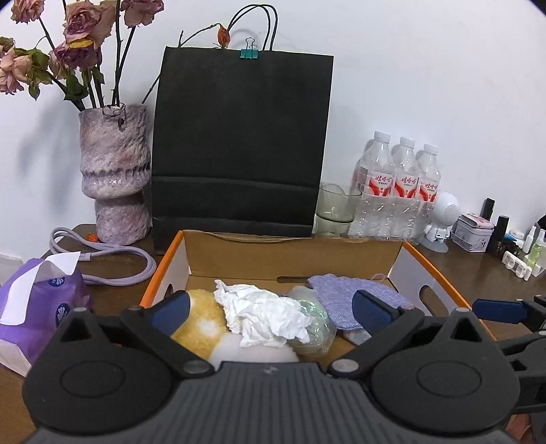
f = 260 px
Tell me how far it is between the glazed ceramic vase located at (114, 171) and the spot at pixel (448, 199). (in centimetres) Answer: 65.8 centimetres
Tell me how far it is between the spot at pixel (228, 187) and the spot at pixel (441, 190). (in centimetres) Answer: 50.9 centimetres
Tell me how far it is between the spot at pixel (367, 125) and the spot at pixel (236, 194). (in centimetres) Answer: 30.1 centimetres
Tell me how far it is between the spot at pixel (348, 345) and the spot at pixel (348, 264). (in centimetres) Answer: 13.6 centimetres
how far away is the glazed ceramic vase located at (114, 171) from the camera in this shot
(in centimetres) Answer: 33.5 centimetres
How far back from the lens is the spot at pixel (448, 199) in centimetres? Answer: 47.1 centimetres
